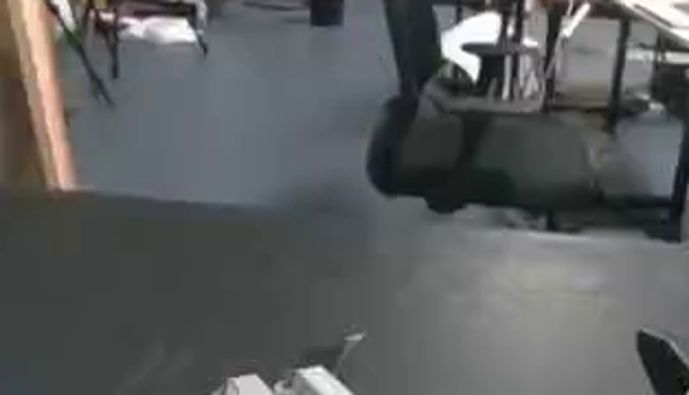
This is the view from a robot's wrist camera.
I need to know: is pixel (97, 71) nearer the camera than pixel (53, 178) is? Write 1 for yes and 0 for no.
0
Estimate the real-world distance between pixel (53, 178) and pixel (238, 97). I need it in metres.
2.49
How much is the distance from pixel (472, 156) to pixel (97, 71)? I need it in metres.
2.91
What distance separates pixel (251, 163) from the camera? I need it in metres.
2.96
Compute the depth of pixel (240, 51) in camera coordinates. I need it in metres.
4.50
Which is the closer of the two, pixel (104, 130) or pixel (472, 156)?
pixel (472, 156)
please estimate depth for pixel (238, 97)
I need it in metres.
3.69
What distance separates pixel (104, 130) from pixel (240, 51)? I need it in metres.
1.47
